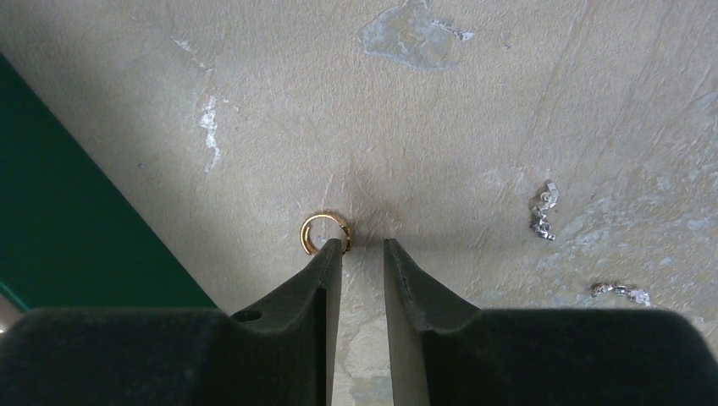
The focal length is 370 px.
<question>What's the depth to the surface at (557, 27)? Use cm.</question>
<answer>12.0 centimetres, roughly.</answer>
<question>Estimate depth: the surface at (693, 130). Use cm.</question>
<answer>Around 12.9 centimetres.</answer>
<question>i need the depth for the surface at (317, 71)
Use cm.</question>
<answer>It's 13.1 centimetres away.</answer>
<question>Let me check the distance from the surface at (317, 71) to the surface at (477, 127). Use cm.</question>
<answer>Roughly 6.1 centimetres in a straight line.</answer>
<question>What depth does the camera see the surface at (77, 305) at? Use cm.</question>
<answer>Its depth is about 12.2 centimetres.</answer>
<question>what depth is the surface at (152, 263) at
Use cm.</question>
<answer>The surface at (152, 263) sits about 15.3 centimetres away.</answer>
